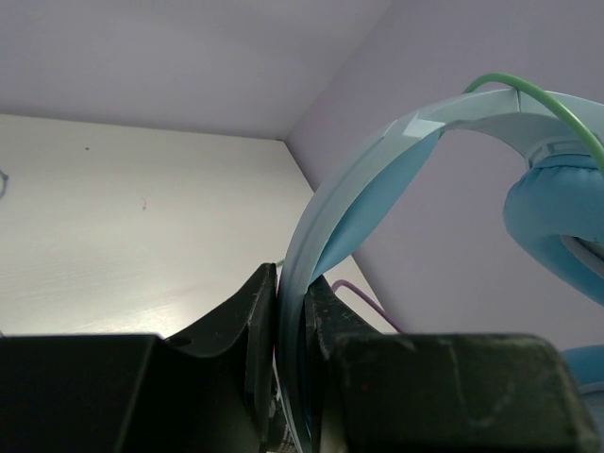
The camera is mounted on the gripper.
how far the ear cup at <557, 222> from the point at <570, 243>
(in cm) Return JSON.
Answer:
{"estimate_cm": 1.9}
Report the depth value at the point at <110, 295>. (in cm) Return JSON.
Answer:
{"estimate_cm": 50.9}
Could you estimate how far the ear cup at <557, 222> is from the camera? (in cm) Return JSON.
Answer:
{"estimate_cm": 14.5}
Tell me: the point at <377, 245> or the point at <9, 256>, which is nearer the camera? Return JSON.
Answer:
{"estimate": "point at <9, 256>"}
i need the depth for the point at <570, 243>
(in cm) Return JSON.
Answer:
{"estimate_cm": 15.6}
